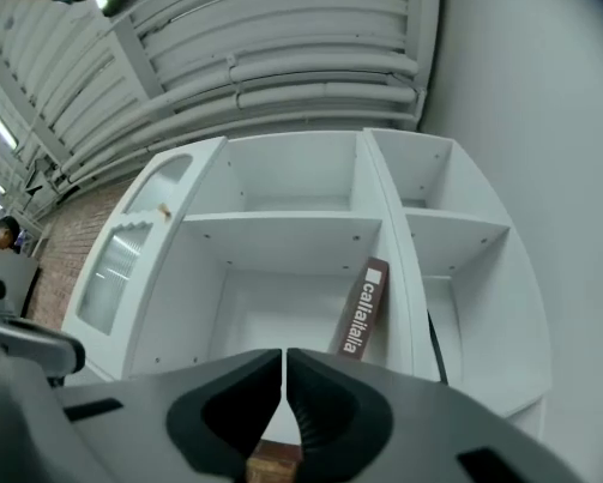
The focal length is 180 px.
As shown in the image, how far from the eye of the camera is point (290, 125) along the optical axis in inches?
41.29

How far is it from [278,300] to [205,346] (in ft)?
0.752

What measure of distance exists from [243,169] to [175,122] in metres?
0.856

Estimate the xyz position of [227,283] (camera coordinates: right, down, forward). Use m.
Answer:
(-0.217, 0.121, 0.491)

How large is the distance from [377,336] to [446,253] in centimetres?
24.0

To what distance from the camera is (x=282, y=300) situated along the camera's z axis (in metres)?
0.456

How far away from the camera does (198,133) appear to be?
988 millimetres

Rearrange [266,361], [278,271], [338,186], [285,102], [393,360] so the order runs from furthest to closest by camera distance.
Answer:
1. [285,102]
2. [338,186]
3. [278,271]
4. [393,360]
5. [266,361]

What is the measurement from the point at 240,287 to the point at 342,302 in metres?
0.283

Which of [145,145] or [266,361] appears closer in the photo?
[266,361]

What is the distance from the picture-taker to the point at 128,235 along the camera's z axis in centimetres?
31.4

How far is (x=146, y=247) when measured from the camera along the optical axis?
27.6 centimetres

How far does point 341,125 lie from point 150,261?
4.011 ft

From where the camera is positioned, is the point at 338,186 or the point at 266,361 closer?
the point at 266,361

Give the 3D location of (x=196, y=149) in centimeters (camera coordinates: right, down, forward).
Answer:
(-31.0, -28.7, 46.8)

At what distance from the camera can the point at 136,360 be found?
18.1 centimetres

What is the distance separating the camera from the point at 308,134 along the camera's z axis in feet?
1.562

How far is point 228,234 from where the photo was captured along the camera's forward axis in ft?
1.174

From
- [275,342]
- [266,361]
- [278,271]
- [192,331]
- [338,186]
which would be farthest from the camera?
[338,186]

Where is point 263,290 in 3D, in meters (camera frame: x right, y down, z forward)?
(-0.104, 0.134, 0.474)

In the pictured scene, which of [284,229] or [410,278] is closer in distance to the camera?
[410,278]

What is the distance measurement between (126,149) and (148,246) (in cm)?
148.0

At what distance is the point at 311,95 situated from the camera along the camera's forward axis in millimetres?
826
